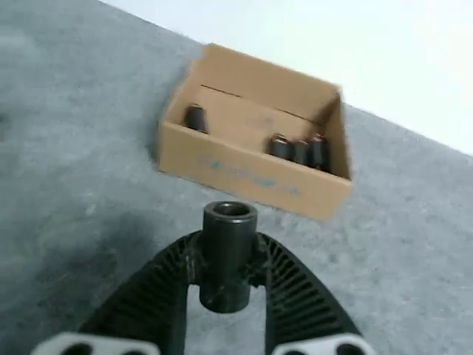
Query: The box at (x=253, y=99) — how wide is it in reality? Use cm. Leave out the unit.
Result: 15.6
